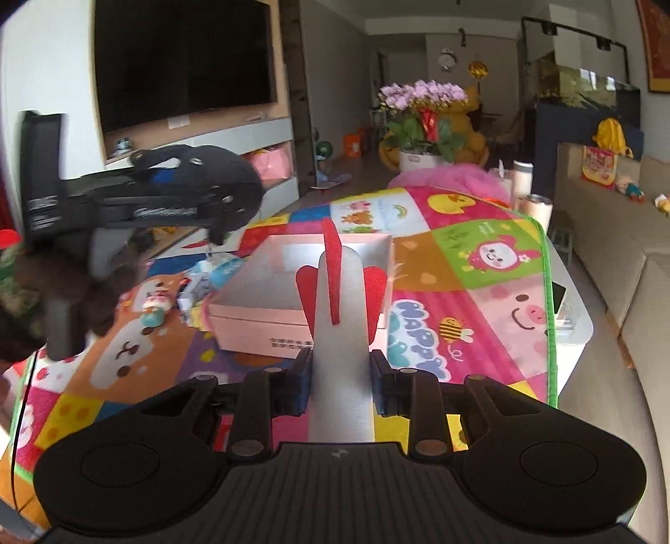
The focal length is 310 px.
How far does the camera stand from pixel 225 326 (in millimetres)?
329

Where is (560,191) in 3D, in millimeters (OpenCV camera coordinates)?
(1464, -604, 1620)

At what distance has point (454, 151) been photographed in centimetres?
113.6

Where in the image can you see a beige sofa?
(619, 234)

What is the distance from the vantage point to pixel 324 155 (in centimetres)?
295.3

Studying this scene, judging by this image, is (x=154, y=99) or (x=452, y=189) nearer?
(x=452, y=189)

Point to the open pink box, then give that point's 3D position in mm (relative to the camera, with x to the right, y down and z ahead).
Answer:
(260, 330), at (-84, 51, 322)

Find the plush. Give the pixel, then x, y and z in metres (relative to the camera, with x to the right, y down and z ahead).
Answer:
[155, 307], at (-0.274, 0.037, 0.406)

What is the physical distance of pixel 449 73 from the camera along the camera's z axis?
4.318 metres

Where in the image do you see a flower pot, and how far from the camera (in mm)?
(423,121), 1176 mm

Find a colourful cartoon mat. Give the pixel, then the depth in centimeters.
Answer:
(481,268), 49.0 centimeters

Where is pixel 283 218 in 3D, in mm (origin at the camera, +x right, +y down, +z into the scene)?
(-133, -150, 718)

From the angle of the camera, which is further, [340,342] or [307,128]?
[307,128]

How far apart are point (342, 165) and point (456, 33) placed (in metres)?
3.326

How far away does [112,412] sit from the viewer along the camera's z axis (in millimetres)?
269

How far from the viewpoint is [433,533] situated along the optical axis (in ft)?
0.112

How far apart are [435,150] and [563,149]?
1207 millimetres

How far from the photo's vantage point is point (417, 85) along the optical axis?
3.629 feet

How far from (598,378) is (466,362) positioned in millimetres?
867

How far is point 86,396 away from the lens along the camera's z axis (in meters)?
0.285

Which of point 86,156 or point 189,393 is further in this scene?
point 86,156

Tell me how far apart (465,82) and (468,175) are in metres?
5.022
